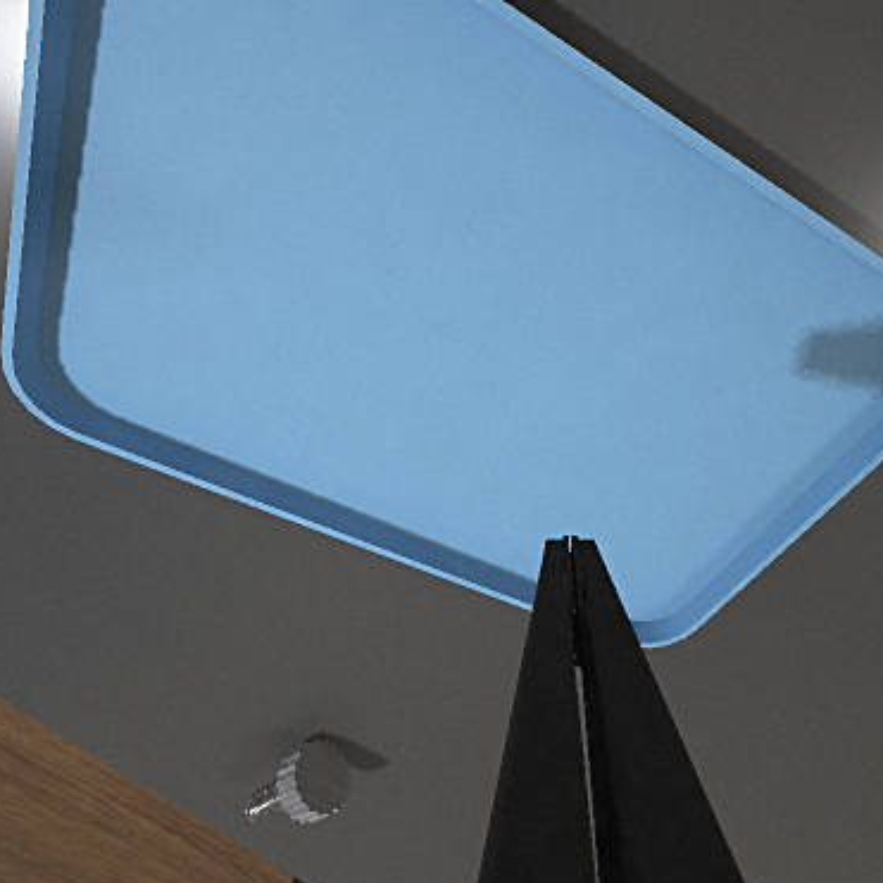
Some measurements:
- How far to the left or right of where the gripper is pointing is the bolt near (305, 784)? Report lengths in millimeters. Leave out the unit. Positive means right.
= -120
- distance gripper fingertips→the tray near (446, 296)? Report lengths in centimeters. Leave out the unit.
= 10.8
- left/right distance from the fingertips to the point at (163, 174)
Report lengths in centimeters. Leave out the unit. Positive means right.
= -11.1
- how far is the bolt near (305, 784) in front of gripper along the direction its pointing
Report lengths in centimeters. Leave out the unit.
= 8.6
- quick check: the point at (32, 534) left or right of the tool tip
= left
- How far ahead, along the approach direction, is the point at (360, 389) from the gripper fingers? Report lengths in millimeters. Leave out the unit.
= 102
